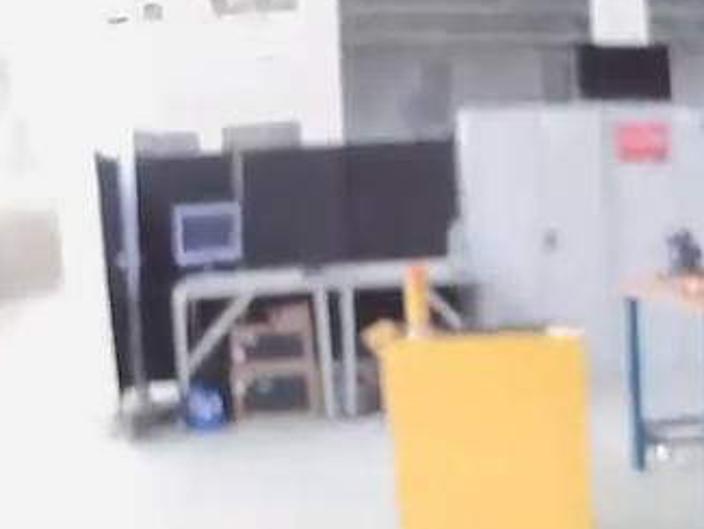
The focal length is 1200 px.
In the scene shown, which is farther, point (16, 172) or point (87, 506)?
point (16, 172)

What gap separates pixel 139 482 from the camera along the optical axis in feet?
20.675

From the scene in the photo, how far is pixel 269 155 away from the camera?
8.405 m

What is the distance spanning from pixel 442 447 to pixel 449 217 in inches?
158.43

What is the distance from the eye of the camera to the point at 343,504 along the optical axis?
5.784 m

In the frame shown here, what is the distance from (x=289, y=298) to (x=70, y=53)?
4.065 metres

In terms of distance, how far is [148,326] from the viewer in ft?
28.314

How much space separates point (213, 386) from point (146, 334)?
85.4 centimetres

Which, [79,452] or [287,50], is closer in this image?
[79,452]

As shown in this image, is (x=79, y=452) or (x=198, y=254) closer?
(x=79, y=452)

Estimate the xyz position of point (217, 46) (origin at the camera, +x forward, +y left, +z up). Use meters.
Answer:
(10.078, 1.172, 1.883)

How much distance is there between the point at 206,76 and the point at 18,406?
325.7 cm

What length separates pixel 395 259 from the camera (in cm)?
817.4

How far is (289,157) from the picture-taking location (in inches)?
330.13

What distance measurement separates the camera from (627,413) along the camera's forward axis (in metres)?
7.468

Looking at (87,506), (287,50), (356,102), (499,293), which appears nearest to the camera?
(87,506)

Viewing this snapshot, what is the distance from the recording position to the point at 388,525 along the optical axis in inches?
211.09

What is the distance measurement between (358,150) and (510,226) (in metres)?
1.198

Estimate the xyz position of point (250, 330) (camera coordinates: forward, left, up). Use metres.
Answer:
(8.145, 0.696, -0.445)

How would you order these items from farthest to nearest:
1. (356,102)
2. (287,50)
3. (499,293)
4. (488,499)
(287,50) > (356,102) > (499,293) > (488,499)

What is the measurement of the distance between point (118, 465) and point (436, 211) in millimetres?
2846

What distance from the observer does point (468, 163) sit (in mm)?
7996

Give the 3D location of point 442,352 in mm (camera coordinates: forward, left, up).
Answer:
(4282, -326, -314)
